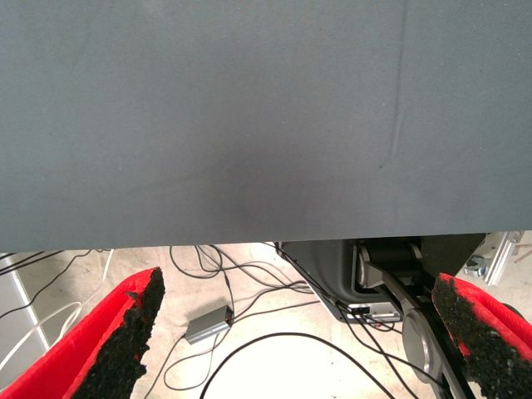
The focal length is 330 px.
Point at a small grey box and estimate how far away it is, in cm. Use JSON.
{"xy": [209, 324], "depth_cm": 142.9}
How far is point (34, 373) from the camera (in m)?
0.066
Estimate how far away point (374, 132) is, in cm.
25.5
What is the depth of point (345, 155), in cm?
26.2
